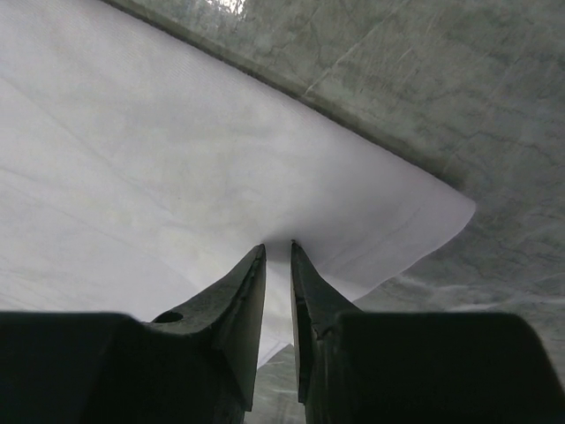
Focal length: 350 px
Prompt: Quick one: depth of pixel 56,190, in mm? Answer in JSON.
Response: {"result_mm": 172}

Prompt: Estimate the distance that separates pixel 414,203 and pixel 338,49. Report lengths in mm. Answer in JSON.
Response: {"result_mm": 58}

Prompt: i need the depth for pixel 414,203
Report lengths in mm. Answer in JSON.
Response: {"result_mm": 122}

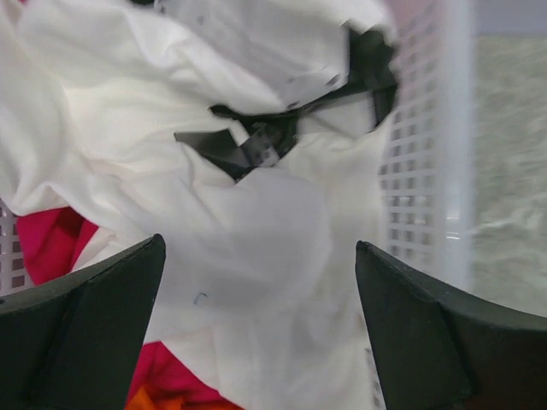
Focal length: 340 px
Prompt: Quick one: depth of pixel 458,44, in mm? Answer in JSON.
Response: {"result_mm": 168}

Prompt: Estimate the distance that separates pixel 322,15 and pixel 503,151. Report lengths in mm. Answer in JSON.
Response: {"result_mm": 199}

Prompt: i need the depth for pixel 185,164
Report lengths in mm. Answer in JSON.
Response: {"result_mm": 205}

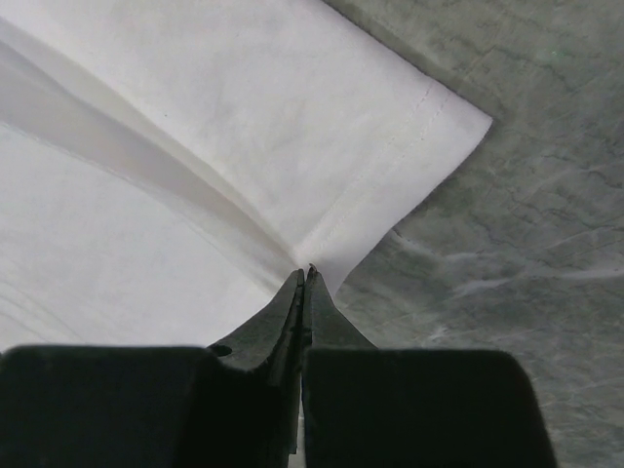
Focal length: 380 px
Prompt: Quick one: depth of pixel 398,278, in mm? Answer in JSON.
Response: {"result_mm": 161}

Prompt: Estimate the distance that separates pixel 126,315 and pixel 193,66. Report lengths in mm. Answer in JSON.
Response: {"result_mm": 170}

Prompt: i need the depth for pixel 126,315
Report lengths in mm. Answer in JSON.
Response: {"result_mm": 238}

